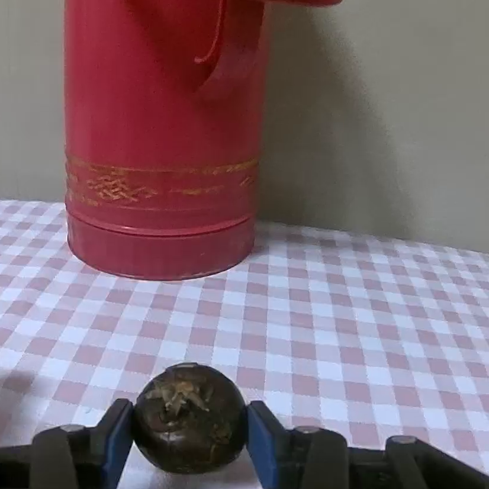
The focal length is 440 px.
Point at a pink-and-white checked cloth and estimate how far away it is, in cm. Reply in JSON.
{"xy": [370, 341], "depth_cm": 26.0}
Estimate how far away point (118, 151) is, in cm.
26.8
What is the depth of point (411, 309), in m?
0.291
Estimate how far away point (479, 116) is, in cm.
32.7
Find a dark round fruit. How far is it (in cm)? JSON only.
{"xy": [189, 426], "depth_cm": 13.0}
